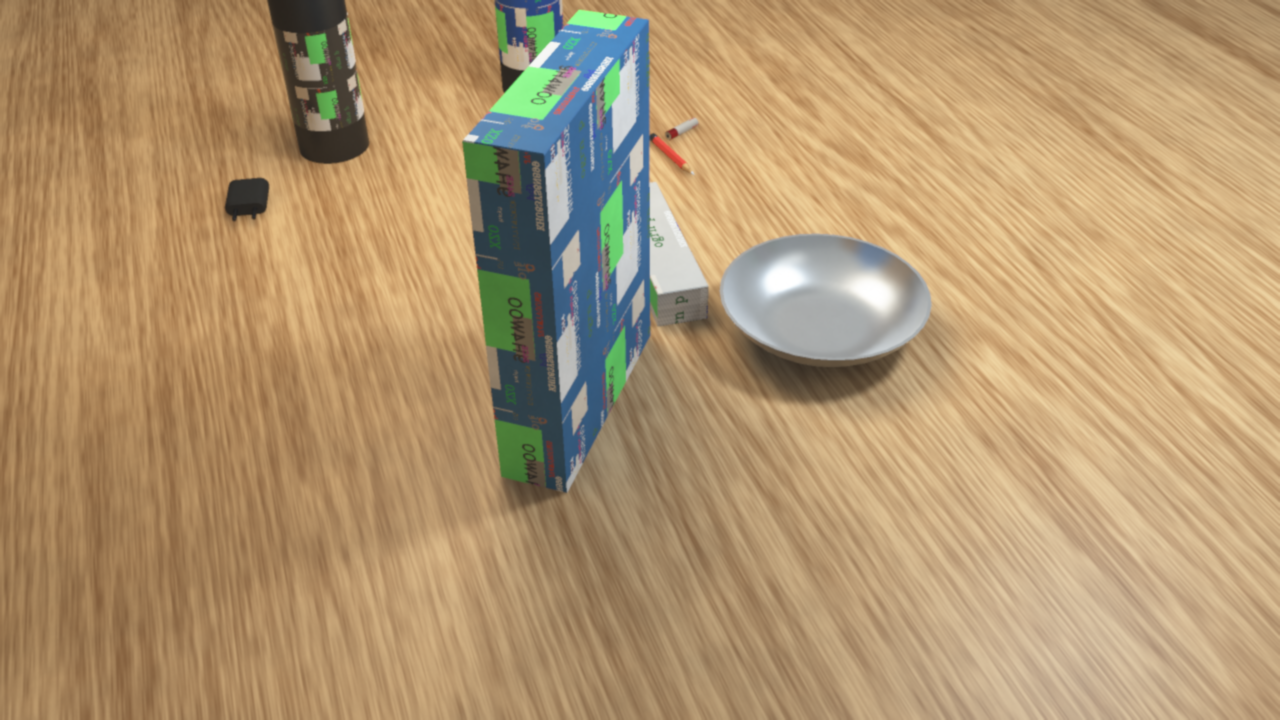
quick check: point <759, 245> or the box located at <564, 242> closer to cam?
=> the box located at <564, 242>
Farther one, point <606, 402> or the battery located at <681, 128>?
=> the battery located at <681, 128>
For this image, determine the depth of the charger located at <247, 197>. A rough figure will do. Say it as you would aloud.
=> forty-eight inches
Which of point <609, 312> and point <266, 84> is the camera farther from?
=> point <266, 84>
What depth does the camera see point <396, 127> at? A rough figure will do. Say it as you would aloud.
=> fifty-four inches
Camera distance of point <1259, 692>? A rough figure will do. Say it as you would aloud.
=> thirty-one inches
